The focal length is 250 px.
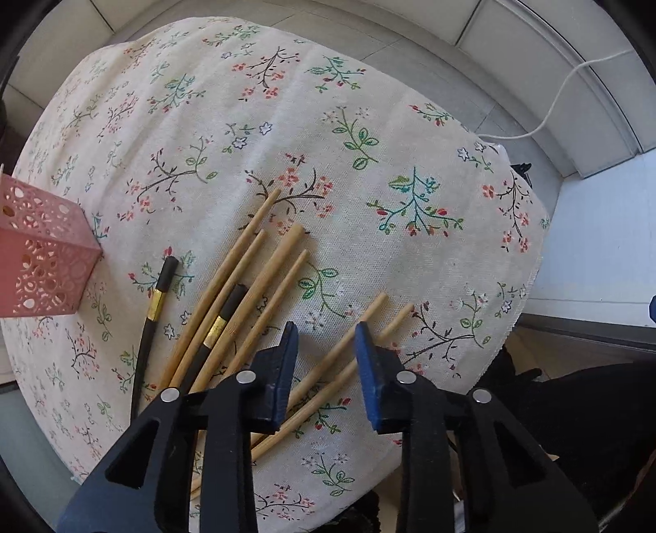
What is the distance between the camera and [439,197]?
13.5 centimetres

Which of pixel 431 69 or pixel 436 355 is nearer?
pixel 436 355

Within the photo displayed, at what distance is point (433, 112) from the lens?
0.139 metres

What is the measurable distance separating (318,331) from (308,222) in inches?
2.29

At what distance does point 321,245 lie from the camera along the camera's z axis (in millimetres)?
134

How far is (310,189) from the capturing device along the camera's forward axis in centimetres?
13.5

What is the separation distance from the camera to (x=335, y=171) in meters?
0.136

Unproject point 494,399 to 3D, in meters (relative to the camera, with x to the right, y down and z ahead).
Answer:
(0.054, 0.043, 0.061)

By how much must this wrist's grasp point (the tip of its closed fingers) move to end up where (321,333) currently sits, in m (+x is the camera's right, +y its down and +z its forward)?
(-0.003, 0.000, 0.000)

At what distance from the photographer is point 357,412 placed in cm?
12.7

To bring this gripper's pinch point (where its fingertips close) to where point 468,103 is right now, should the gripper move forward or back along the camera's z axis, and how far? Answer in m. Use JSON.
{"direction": "forward", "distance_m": 0.293}

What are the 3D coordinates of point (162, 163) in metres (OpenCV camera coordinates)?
(-0.112, -0.070, 0.134)

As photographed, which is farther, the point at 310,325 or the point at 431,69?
the point at 431,69

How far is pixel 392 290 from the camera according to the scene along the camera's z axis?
0.435 ft

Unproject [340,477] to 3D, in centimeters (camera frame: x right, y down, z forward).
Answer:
(0.8, 13.8, 12.3)

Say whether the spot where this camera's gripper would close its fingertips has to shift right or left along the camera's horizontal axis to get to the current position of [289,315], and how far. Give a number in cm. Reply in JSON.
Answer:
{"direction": "left", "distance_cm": 2.0}

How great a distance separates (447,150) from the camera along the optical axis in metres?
0.137

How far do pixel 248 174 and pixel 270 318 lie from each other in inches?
3.26

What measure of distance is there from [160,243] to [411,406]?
0.511 feet

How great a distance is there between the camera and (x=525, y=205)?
13.6cm

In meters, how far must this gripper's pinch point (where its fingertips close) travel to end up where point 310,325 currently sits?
0.010

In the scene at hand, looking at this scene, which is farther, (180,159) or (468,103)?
(468,103)

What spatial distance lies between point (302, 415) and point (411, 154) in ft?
0.543

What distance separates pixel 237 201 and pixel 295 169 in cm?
3.8

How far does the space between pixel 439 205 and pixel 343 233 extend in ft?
0.196
